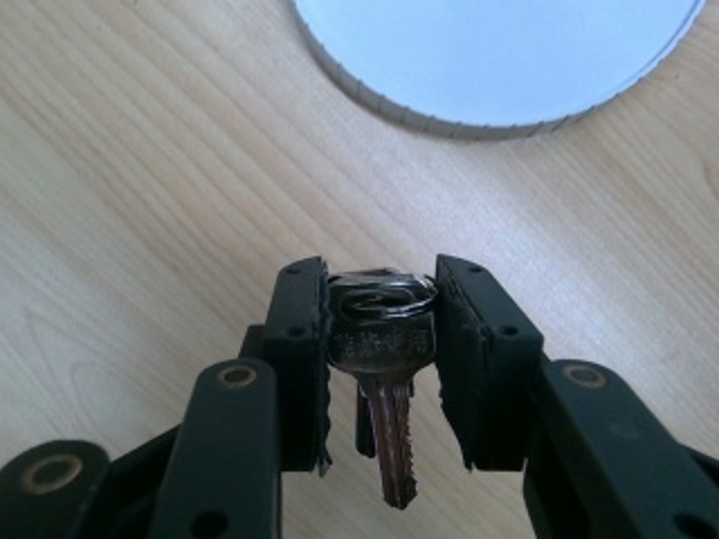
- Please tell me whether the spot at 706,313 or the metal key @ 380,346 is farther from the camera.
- the spot at 706,313
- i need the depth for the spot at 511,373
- 7.7 cm
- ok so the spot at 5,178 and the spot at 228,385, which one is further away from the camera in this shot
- the spot at 5,178
